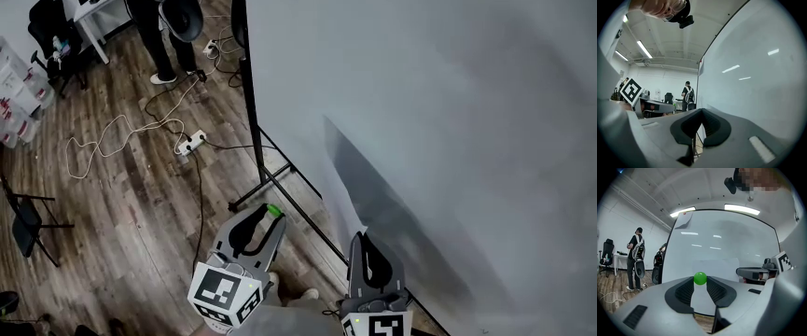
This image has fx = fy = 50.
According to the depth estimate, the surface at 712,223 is 33.5 centimeters from the camera.
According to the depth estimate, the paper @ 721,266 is 16.6 centimeters from the camera.
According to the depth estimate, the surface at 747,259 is 24.9 centimeters from the camera.
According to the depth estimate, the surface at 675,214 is 160.6 centimeters from the camera.
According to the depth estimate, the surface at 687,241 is 34.4 centimeters from the camera.
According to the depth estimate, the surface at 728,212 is 32.9 centimeters from the camera.
